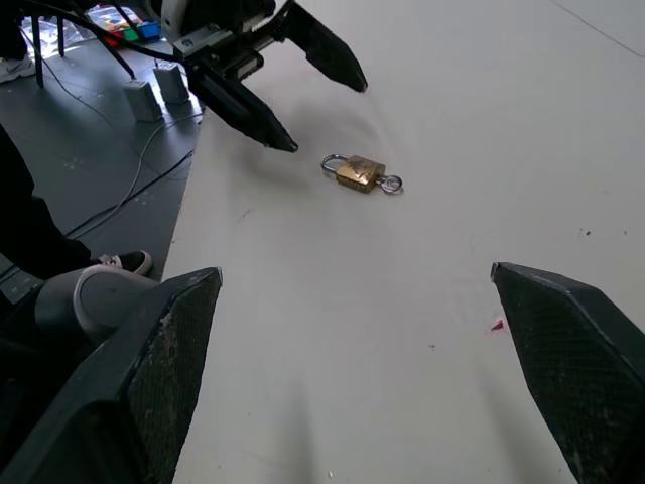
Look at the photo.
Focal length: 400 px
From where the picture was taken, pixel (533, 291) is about 84 mm away.
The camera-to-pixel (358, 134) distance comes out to 284 mm.
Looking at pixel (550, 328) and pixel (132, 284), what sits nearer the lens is pixel (550, 328).
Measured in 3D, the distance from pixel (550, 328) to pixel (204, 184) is 230 mm.
